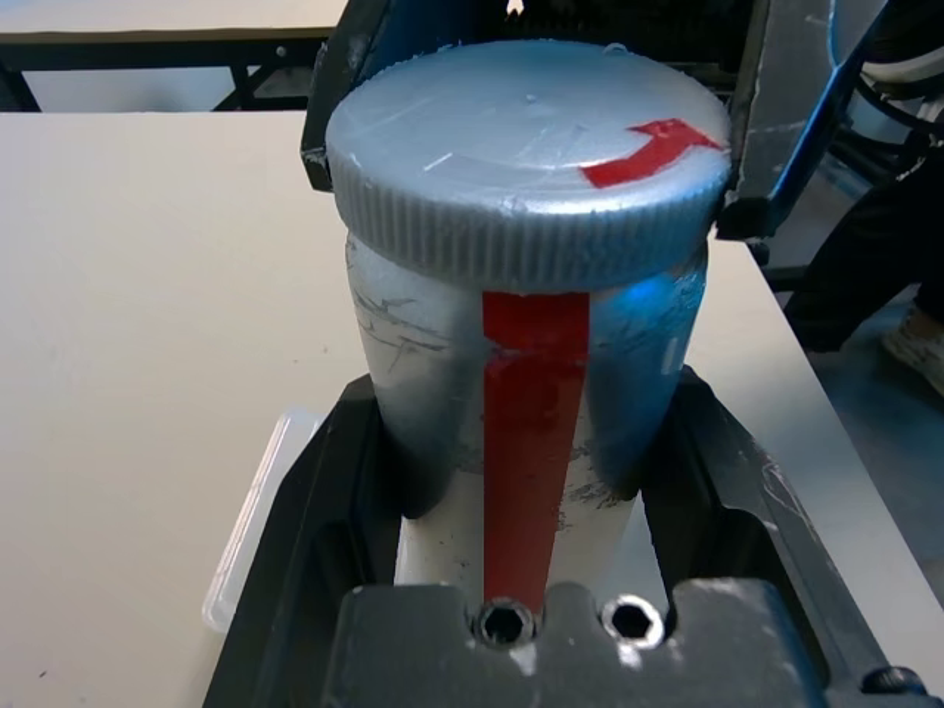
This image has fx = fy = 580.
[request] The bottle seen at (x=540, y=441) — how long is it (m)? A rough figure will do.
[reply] around 0.07 meters
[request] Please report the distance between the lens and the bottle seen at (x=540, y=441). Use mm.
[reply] Estimated at 82 millimeters.
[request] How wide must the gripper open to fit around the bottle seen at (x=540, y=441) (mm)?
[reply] About 48 millimeters.
